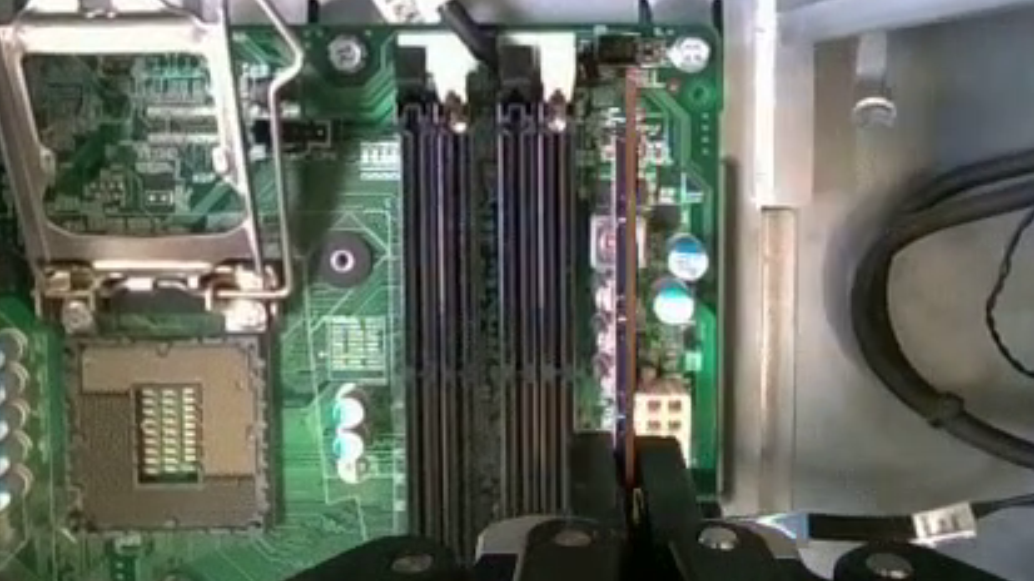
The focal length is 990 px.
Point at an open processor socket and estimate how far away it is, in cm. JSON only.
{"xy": [158, 424], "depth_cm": 21.1}
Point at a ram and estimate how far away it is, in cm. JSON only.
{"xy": [619, 274], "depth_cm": 20.5}
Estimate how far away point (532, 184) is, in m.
0.20
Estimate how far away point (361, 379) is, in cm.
21.3
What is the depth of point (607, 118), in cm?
21.1
